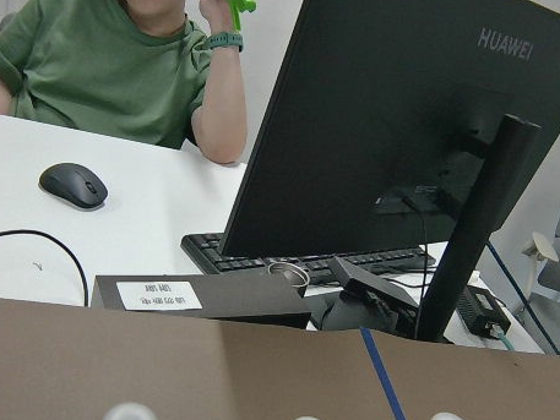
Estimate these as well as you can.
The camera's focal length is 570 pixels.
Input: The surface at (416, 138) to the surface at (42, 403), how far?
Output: 432 millimeters
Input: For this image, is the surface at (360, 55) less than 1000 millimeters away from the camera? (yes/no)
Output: Yes
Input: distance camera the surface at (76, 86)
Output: 1221 millimeters
